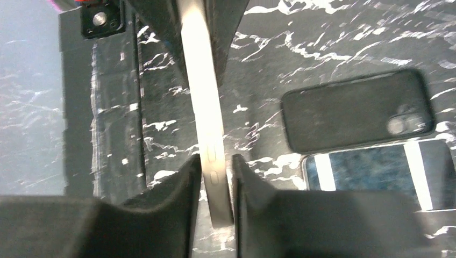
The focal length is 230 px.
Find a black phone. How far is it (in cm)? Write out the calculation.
Location: (366, 110)
Endpoints: (285, 126), (429, 98)
Size in pixels = sqrt((429 - 285)^2 + (126 - 98)^2) = 147 px
True size: about 15.2 cm
Distance from the camera = focal length * true size / size in pixels = 230 * 15.2 / 147 = 23.8 cm
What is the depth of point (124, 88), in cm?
32.4
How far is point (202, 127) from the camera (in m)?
0.110
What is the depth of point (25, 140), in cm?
34.6
